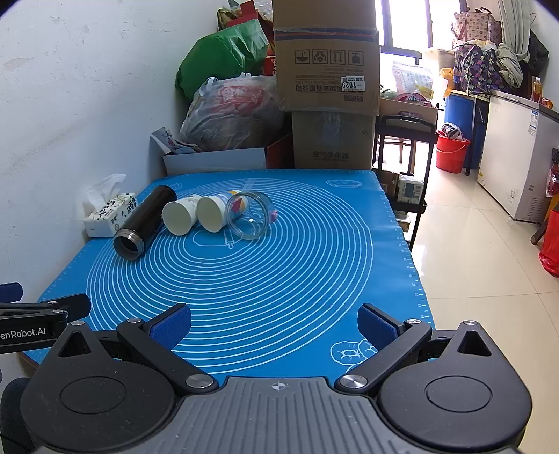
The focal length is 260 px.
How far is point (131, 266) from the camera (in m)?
0.424
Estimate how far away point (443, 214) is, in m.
1.362
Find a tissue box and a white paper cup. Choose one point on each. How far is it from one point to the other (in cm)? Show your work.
Tissue box: pixel (101, 224), depth ≈ 49.3 cm
White paper cup: pixel (179, 216), depth ≈ 47.0 cm
Difference in the image plane ≈ 21.3 cm
Depth difference = 49.3 − 47.0 = 2.3 cm
Distance = √(difference in the image plane² + depth difference²) = √(21.3² + 2.3²) = 21.4 cm
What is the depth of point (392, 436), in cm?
3.8
